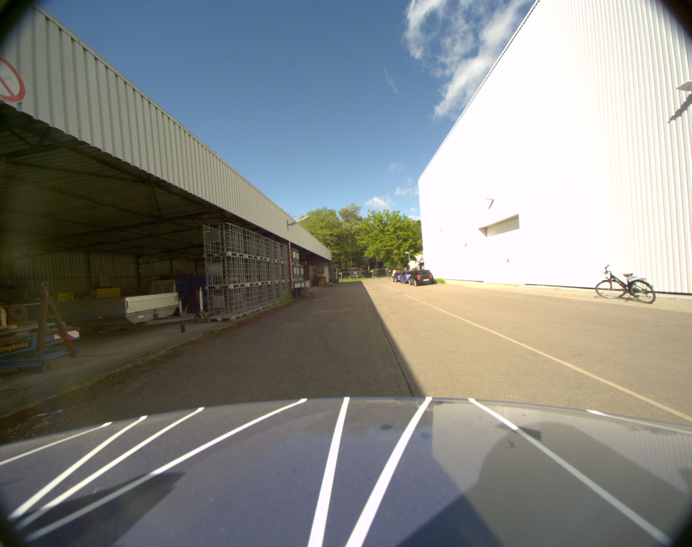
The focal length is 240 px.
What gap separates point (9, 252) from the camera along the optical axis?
43.1 feet

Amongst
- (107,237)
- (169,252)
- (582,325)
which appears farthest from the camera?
(169,252)

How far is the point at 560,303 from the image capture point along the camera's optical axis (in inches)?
353

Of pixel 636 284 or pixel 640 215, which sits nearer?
pixel 636 284

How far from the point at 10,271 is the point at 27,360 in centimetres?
1603

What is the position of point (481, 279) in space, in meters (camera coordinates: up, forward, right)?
(-0.27, 19.59, 10.84)

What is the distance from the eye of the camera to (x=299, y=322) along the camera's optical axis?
8768mm

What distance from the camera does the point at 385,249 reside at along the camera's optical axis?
5101 centimetres

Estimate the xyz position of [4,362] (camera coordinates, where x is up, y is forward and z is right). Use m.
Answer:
(-1.33, 3.72, -5.25)

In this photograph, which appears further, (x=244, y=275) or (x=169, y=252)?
(x=169, y=252)

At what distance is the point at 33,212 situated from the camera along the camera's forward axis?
383 inches

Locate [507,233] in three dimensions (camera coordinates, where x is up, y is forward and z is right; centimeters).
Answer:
(296, 1688, 1113)

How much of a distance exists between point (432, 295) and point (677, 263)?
9478 millimetres

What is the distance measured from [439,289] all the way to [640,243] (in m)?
11.0

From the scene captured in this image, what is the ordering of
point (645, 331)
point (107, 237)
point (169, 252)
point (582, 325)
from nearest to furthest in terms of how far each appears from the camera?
point (645, 331), point (582, 325), point (107, 237), point (169, 252)

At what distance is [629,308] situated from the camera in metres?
7.24

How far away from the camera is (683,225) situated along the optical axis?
732 centimetres

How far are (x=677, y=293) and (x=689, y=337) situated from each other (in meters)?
4.74

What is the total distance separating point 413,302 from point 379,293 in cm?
604

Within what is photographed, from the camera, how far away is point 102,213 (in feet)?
35.7

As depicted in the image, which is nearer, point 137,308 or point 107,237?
point 137,308

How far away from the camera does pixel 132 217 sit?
472 inches

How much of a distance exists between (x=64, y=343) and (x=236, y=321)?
469cm
